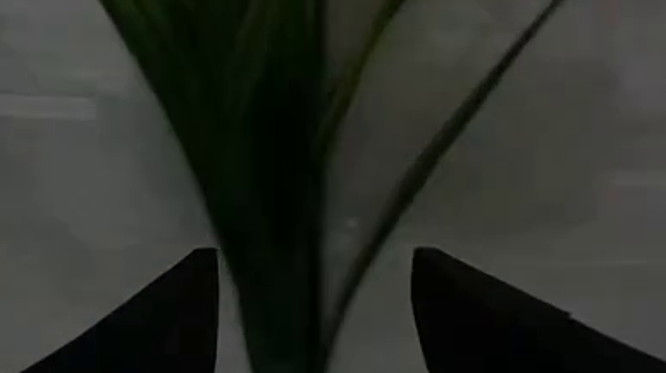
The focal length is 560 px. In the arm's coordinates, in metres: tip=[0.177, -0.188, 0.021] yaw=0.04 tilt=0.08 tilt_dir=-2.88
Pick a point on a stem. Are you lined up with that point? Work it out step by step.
Stem: at (417, 176)
Going straight down, the gripper lands at: (316, 213)
Error right in the picture ≈ 0.023 m
Error up in the picture ≈ 0.009 m
Picture right, in the arm's axes = (cos(yaw), sin(yaw)) = (cos(0.04), sin(0.04)) = (0.999, 0.040)
Picture up, in the arm's axes = (-sin(yaw), cos(yaw)) = (-0.040, 0.999)
Move = error right × picture right + error up × picture up = 0.023 × (0.999, 0.040) + 0.009 × (-0.040, 0.999) = (0.023, 0.010) m
Target = tip + move = (0.177, -0.188) + (0.023, 0.010) = (0.200, -0.178) m
Distance to move = √(0.023² + 0.010²) = 0.025 m
Lined up (within 0.02 m)? 0.025 ≥ 0.02, so no
